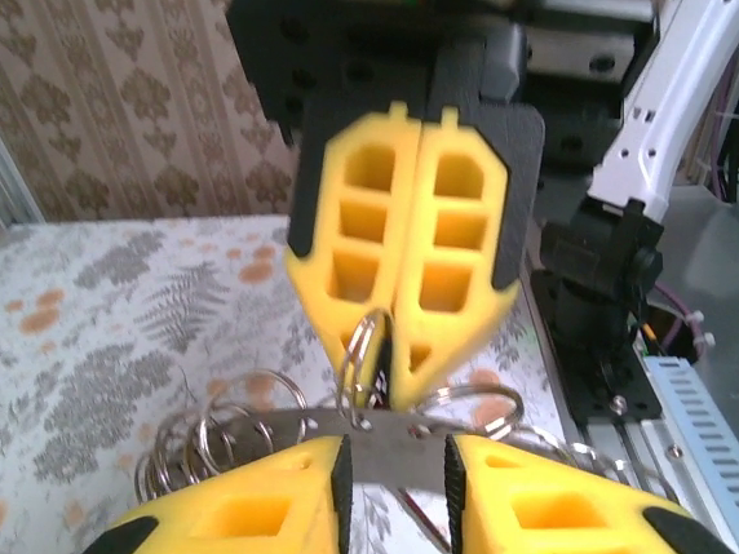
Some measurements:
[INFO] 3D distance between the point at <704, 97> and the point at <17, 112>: 32.2 inches.
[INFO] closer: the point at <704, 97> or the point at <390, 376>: The point at <390, 376>.
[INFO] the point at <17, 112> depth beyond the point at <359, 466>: 23.7 inches.
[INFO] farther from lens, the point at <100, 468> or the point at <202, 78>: The point at <202, 78>.
